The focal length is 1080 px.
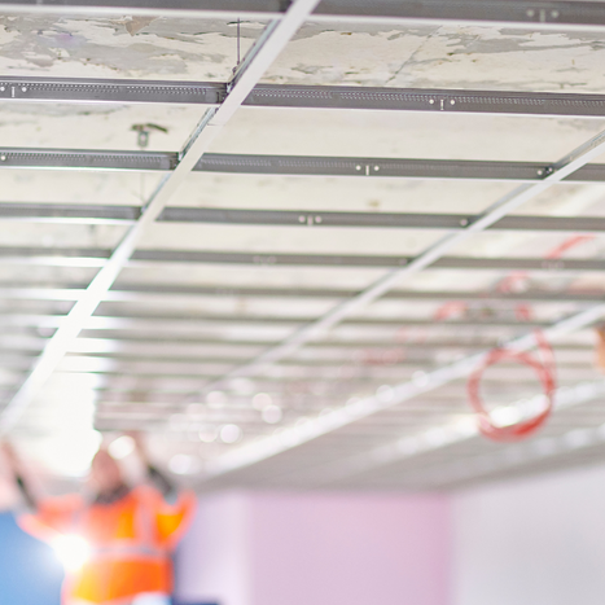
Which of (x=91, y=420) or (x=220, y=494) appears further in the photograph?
(x=220, y=494)

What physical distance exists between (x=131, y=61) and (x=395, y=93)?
83 cm

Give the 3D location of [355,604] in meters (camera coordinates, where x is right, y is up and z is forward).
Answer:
(0.66, -3.74, 13.32)

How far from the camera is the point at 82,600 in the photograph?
19.4ft

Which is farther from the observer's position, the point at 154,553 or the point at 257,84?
the point at 154,553

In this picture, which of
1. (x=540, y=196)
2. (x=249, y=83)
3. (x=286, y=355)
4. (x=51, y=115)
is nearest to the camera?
(x=249, y=83)

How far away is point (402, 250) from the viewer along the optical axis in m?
5.17

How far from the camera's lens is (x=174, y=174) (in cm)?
390

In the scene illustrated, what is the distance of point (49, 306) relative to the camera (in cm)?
571

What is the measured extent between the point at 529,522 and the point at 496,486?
1247 millimetres

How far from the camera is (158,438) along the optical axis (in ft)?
33.1

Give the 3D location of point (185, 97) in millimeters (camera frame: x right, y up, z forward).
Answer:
(-362, 635, 3360)

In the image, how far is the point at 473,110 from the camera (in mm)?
3401

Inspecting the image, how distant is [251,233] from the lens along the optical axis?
16.3ft

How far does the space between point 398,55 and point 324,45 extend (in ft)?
0.79

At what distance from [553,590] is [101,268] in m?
8.07

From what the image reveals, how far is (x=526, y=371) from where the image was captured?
24.2 feet

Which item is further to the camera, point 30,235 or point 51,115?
point 30,235

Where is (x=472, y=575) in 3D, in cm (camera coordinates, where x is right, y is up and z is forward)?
(211, -340, 1338)

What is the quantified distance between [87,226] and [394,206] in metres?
1.36

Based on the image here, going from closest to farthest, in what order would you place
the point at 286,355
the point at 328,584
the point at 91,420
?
1. the point at 286,355
2. the point at 91,420
3. the point at 328,584

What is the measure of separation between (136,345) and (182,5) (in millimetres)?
3978

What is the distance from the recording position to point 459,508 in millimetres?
14107
